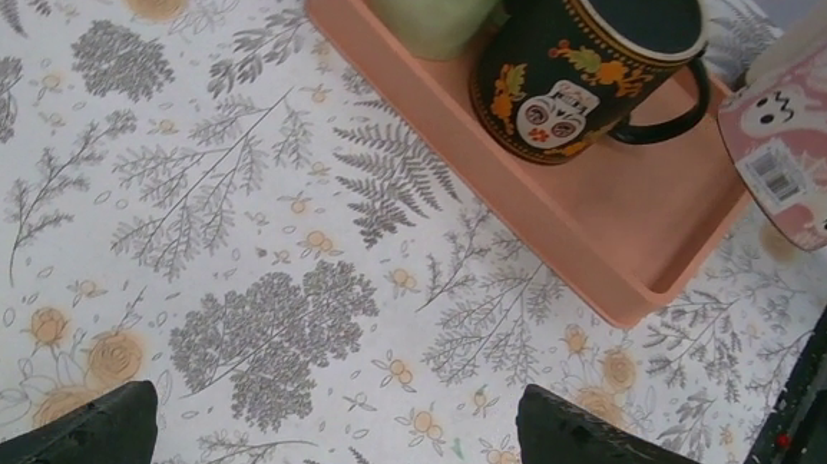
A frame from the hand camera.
[request] Suppose the black skull mug @ column 591, row 56 was the goal and the gripper had been traveling to the left as the camera sees it. Has it overshot or stopped short?
[reply] overshot
[request] If a marble started at the tray @ column 591, row 242 and rolled straight toward the right edge of the photo, would it cross the photo's centre line?
[reply] no
